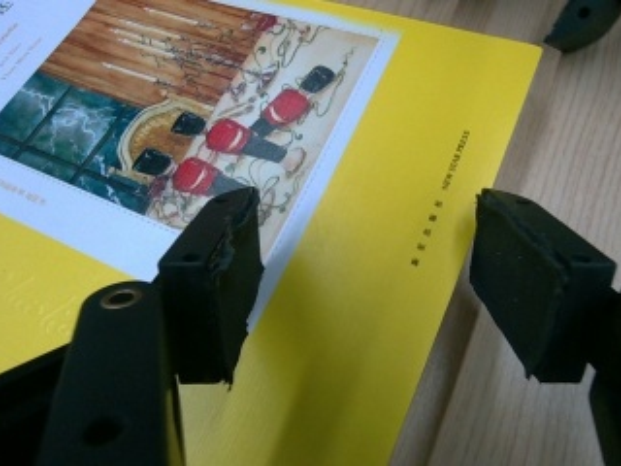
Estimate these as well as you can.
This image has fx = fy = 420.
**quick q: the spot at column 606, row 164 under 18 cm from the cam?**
yes

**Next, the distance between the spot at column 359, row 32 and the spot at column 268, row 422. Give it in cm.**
roughly 12.2 cm

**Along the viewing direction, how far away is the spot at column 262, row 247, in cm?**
roughly 11.0 cm

